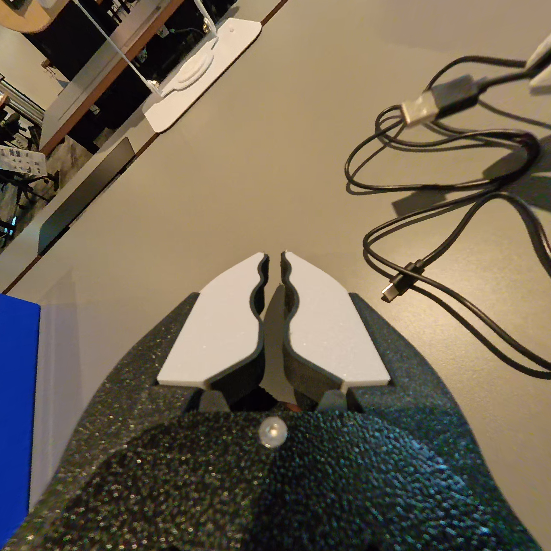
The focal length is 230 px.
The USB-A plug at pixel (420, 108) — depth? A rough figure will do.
~0.10 m
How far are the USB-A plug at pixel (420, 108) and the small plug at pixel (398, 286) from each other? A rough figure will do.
~0.09 m
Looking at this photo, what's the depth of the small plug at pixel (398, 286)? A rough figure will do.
~0.13 m
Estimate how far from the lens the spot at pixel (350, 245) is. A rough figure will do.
~0.16 m
